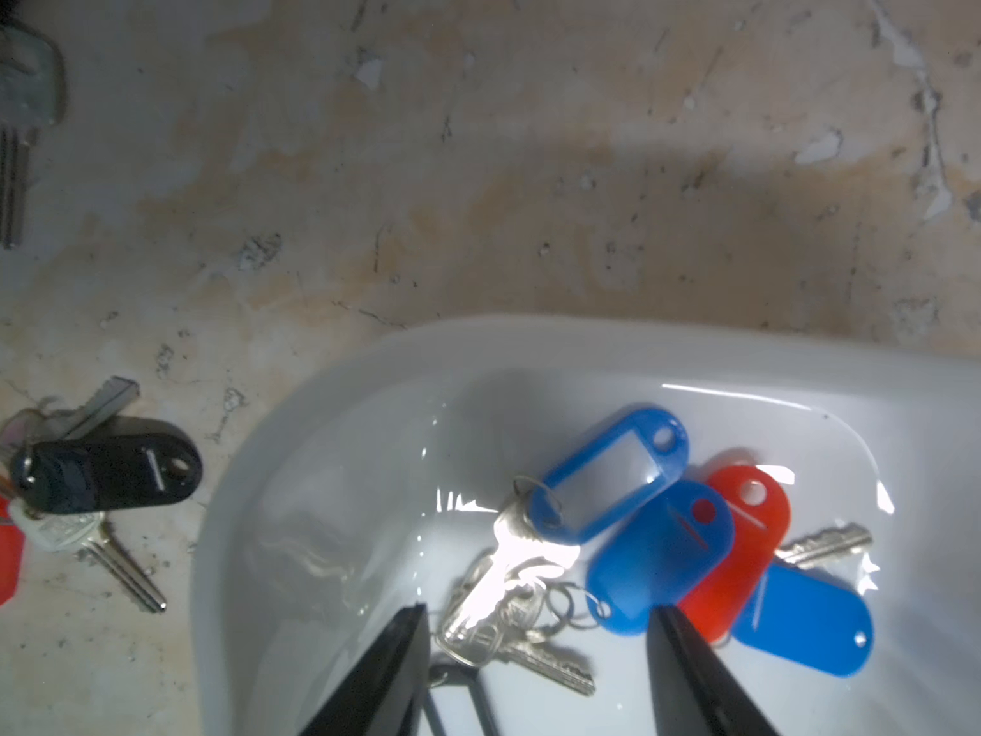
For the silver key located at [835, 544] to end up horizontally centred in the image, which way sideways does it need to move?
left
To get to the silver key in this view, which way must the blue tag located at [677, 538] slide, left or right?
right
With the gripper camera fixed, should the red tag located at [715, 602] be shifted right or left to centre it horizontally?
left
